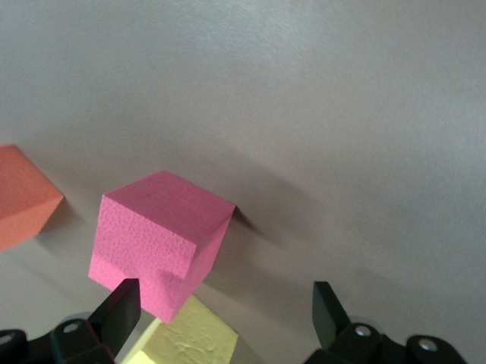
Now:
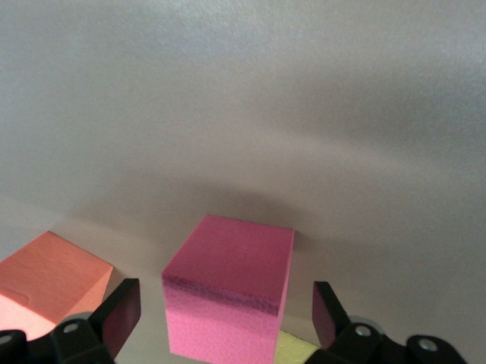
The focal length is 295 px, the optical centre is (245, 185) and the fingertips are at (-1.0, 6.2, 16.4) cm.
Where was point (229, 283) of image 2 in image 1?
[159, 220]
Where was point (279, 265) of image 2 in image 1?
[211, 223]
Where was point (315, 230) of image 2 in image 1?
[254, 211]
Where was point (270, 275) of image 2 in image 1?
[198, 227]
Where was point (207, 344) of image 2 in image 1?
[123, 275]
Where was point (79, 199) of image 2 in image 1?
[52, 122]
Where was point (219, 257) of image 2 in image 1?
[159, 201]
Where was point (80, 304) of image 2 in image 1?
[19, 217]
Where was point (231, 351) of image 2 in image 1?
[143, 287]
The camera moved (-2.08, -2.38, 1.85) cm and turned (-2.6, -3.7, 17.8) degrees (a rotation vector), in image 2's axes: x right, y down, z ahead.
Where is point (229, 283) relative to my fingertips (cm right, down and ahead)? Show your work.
In image 1: (159, 220)
Lens distortion: small
Corrected for the turn = (159, 220) rotated by (2.6, 3.7, -17.8) degrees = (192, 227)
Parallax in y = 227 − 283 = -56 px
Pixels from centre = 227 − 185 = 42 px
Depth = (focal length × move down − pixels from centre × move ahead) ÷ parallax = (295 × (-2.38) − 42 × 1.85) ÷ (-56) = (-702.1 − 77.7) ÷ (-56) = -779.8 ÷ (-56) = 13.9 cm
Right of the camera = (x − centre x) × depth ÷ focal length = (229 − 245) × 13.9 ÷ 295 = -0.8 cm
Down from the camera = (y − centre y) × depth ÷ focal length = (283 − 185) × 13.9 ÷ 295 = 4.6 cm
From the fingertips = (right, down, depth) − fingertips = (-0.8, 4.6, 13.9) − (-1.0, 6.2, 16.4) = (0.2, -1.6, -2.5) cm
Between the fingers? maybe
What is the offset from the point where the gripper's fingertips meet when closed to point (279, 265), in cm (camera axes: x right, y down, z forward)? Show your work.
In image 1: (211, 223)
Lens distortion: small
Corrected for the turn = (211, 223) rotated by (2.6, 3.7, -17.8) degrees = (241, 215)
Parallax in y = 215 − 265 = -50 px
Pixels from centre = 215 − 185 = 30 px
Depth = (focal length × move down − pixels from centre × move ahead) ÷ parallax = (295 × (-2.38) − 30 × 1.85) ÷ (-50) = (-702.1 − 55.5) ÷ (-50) = -757.6 ÷ (-50) = 15.2 cm
Right of the camera = (x − centre x) × depth ÷ focal length = (279 − 245) × 15.2 ÷ 295 = 1.8 cm
Down from the camera = (y − centre y) × depth ÷ focal length = (265 − 185) × 15.2 ÷ 295 = 4.1 cm
From the fingertips = (right, down, depth) − fingertips = (1.8, 4.1, 15.2) − (-1.0, 6.2, 16.4) = (2.8, -2.1, -1.2) cm
Between the fingers? no
